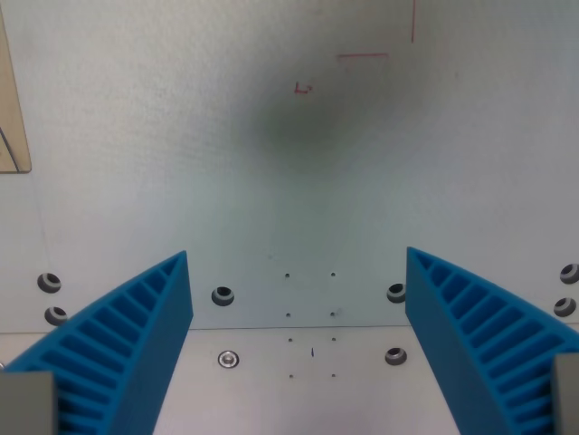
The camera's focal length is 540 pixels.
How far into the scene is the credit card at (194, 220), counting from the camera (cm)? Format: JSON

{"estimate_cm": null}

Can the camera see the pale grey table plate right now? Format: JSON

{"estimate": true}

